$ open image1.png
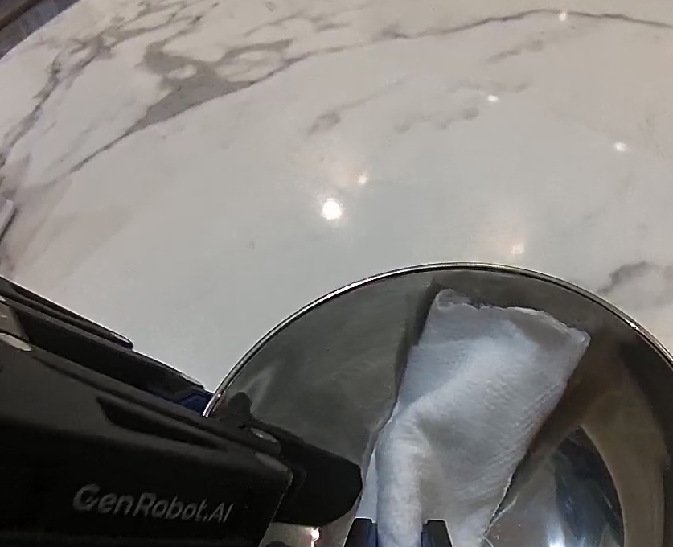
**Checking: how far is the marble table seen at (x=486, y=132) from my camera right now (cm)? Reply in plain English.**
29.6 cm, roughly.

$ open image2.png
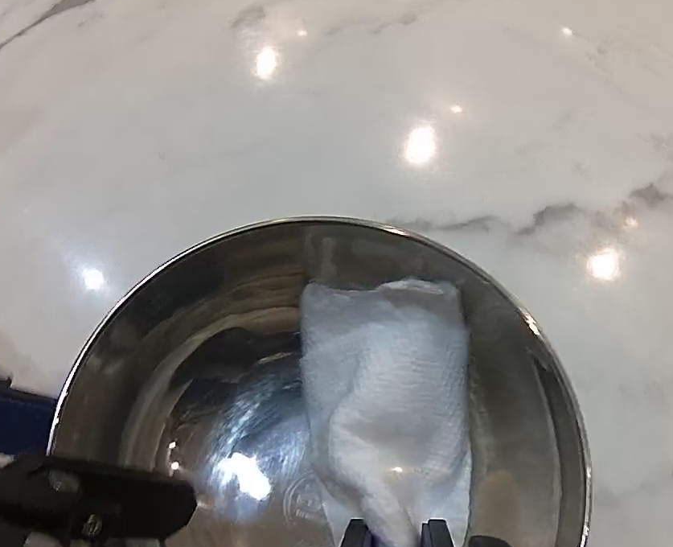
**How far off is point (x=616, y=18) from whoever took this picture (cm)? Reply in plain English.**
Point (x=616, y=18) sits about 27.8 cm away.

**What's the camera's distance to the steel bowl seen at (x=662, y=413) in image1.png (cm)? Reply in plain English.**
Approximately 12.2 cm.

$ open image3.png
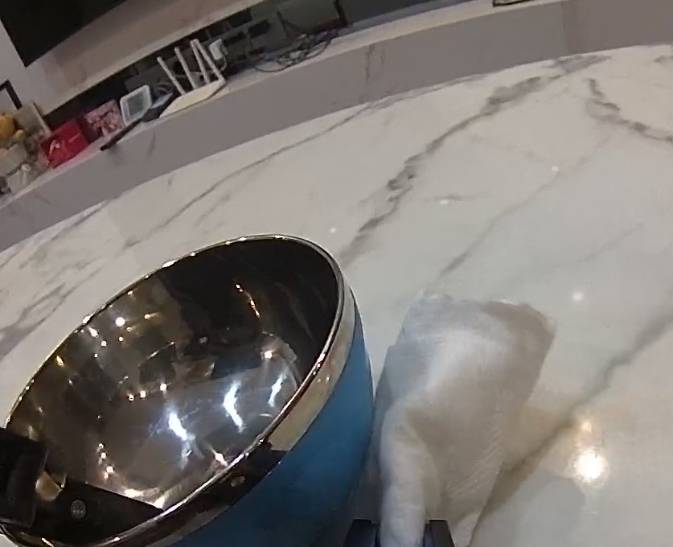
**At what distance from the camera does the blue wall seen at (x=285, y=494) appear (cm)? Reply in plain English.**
Its depth is about 12.6 cm.

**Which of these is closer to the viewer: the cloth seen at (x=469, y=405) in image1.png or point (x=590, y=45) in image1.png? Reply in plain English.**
Going with the cloth seen at (x=469, y=405) in image1.png.

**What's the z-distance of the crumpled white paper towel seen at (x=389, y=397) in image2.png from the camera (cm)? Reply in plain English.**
That's 13.7 cm.

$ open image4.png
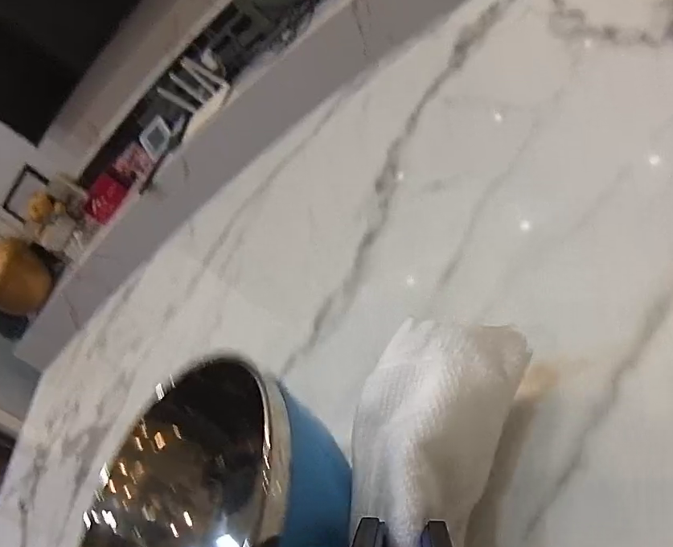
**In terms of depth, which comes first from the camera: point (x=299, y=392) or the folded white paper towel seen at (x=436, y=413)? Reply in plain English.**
Closer: the folded white paper towel seen at (x=436, y=413)

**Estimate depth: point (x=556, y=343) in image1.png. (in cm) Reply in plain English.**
The camera is 13.8 cm from point (x=556, y=343) in image1.png.

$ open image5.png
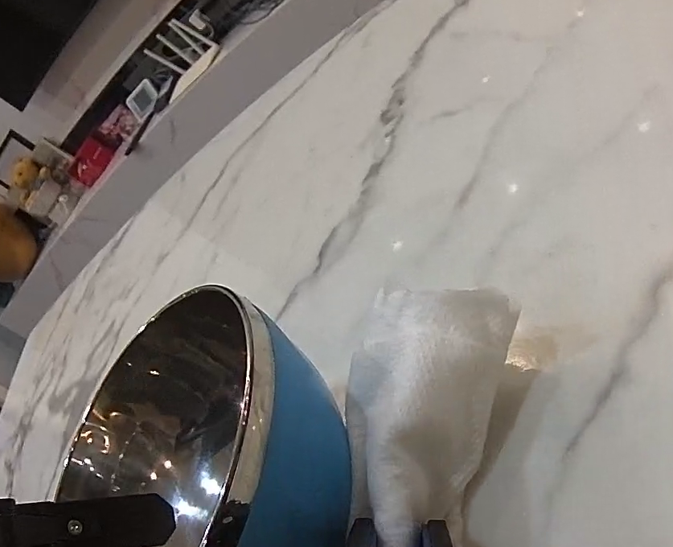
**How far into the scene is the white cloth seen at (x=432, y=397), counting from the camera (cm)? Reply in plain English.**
14.1 cm from the camera.

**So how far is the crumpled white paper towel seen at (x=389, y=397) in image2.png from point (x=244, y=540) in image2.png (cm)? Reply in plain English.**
Roughly 5.8 cm.

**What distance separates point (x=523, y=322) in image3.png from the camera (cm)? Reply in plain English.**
Roughly 14.3 cm from the viewpoint.

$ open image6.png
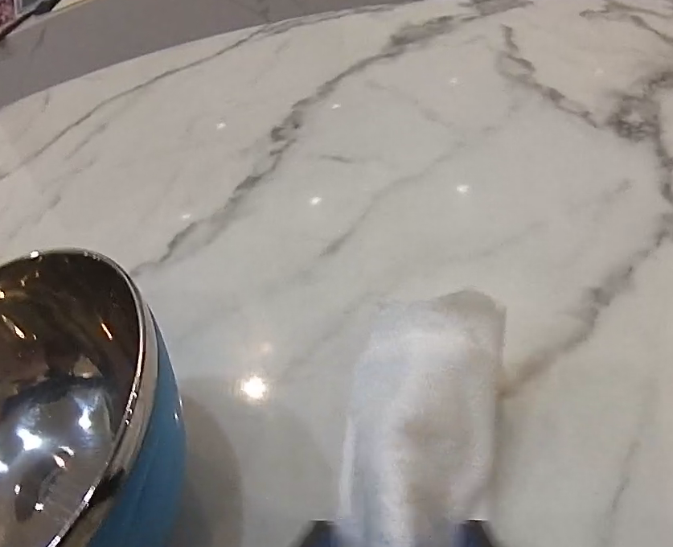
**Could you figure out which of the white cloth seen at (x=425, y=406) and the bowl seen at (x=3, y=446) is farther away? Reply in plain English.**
The bowl, it's more distant.

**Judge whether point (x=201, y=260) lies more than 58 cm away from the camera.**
Nope

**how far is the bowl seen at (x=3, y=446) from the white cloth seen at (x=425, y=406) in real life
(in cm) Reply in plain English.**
approx 15.0 cm

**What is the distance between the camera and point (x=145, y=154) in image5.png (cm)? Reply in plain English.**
Maybe 170.4 cm.

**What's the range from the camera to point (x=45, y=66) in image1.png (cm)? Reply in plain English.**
Close to 52.4 cm.

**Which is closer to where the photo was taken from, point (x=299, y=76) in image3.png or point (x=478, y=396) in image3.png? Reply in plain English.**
Point (x=478, y=396) in image3.png is the nearer one.

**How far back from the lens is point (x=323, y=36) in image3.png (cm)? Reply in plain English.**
Close to 163.9 cm.

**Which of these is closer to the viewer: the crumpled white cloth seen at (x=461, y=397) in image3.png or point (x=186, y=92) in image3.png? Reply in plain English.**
the crumpled white cloth seen at (x=461, y=397) in image3.png

